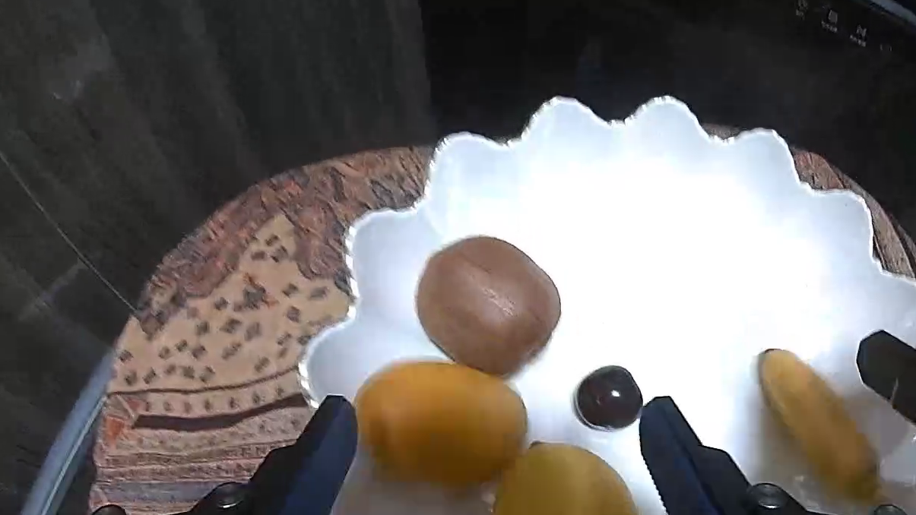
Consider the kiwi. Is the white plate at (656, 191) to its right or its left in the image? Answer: right
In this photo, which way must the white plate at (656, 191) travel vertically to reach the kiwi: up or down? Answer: down
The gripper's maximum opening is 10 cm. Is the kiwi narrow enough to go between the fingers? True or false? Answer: True
